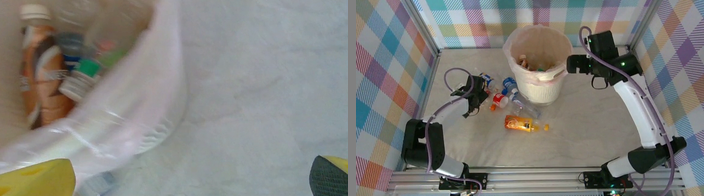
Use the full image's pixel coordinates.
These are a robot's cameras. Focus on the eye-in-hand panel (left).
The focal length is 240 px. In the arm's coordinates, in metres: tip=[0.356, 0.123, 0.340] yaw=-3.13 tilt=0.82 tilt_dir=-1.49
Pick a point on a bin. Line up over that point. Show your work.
Bin: pixel (161, 73)
Where the gripper would land: (205, 169)
Gap right in the picture: about -0.021 m
Gap up in the picture: about 0.057 m
Picture right, in the arm's axes = (cos(yaw), sin(yaw)) = (cos(-3.13), sin(-3.13)) = (-1.000, -0.012)
Picture up, in the arm's axes = (-sin(yaw), cos(yaw)) = (0.012, -1.000)
Move = gap right * picture right + gap up * picture up = -0.021 * (-1.000, -0.012) + 0.057 * (0.012, -1.000) = (0.022, -0.057) m
Goal = tip + move = (0.356, 0.123) + (0.022, -0.057) = (0.378, 0.066) m
Distance to move = sqrt(0.022^2 + (-0.057)^2) = 0.061 m
Lined up to begin with (within 0.02 m)? 0.061 >= 0.02, so no
